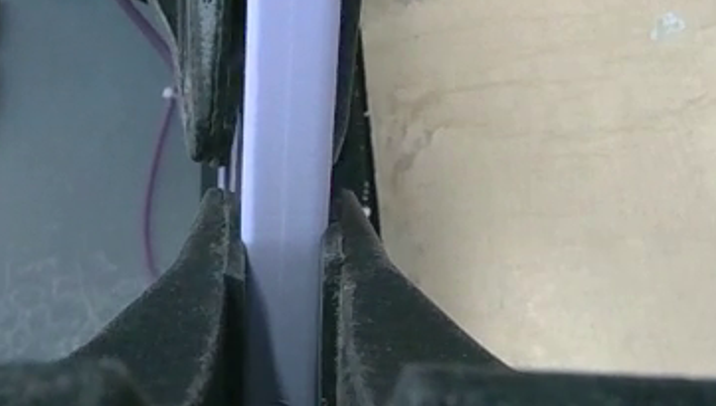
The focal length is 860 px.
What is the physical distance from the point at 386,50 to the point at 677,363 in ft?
0.849

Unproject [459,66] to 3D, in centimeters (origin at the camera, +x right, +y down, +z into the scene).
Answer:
(5.9, -8.1, 50.9)

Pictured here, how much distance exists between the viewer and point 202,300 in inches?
3.70

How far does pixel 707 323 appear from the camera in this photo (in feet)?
1.265

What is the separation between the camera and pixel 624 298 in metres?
0.409

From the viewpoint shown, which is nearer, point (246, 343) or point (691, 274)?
point (246, 343)

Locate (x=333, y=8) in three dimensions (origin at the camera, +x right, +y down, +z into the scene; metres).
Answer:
(-0.003, -0.024, 0.105)

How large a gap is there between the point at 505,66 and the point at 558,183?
0.269ft

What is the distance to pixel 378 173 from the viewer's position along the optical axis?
51.4 centimetres

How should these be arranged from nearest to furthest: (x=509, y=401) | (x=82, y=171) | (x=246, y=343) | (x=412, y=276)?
(x=509, y=401), (x=246, y=343), (x=412, y=276), (x=82, y=171)

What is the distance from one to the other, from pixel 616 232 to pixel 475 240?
2.89 inches

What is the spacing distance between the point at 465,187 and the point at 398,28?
0.421 ft

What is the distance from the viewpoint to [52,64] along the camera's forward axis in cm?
75.6

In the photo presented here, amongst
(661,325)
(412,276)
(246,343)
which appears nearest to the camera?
(246,343)

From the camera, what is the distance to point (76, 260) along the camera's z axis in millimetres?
633

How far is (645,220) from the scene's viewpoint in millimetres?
415

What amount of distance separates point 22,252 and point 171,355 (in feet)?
2.129

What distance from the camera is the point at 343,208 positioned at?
13.1 centimetres

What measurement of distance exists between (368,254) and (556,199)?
0.349m

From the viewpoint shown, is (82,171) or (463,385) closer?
(463,385)

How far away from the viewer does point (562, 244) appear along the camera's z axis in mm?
435

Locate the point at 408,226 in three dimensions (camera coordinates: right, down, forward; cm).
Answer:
(2.7, 1.3, 49.0)

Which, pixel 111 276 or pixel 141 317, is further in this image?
pixel 111 276
